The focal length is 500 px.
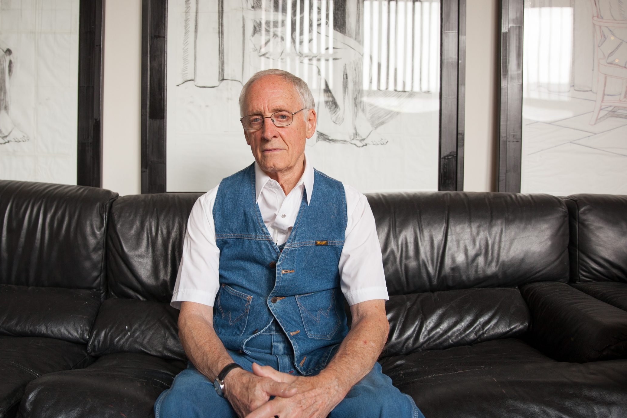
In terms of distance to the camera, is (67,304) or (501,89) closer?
(67,304)

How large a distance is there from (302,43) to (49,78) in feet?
4.14

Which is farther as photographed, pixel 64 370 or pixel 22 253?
pixel 22 253

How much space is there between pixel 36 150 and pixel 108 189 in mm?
448

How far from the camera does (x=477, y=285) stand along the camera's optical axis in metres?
2.13

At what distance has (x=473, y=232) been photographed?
7.03ft

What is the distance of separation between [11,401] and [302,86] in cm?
129

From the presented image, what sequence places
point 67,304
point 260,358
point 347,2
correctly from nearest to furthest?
point 260,358 < point 67,304 < point 347,2

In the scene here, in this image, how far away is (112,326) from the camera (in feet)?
6.23

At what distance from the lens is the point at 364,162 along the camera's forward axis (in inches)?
99.3

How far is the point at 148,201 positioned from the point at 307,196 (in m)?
0.86

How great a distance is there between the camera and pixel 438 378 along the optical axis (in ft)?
5.22

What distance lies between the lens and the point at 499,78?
8.18ft

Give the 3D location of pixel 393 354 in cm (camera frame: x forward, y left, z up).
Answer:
(193, -30, -55)

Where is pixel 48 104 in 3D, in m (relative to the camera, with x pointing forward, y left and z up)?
(2.44, 1.32, 0.52)

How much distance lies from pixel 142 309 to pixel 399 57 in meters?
1.66

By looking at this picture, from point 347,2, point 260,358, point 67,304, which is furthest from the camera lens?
point 347,2

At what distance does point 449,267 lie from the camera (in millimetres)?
2111

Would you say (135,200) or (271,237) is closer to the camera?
(271,237)

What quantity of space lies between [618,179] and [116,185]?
8.28 ft

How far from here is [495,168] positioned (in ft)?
8.46

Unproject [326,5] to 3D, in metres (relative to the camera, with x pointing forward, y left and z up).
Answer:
(2.42, -0.06, 0.98)

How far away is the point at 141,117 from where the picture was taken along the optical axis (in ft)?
8.04
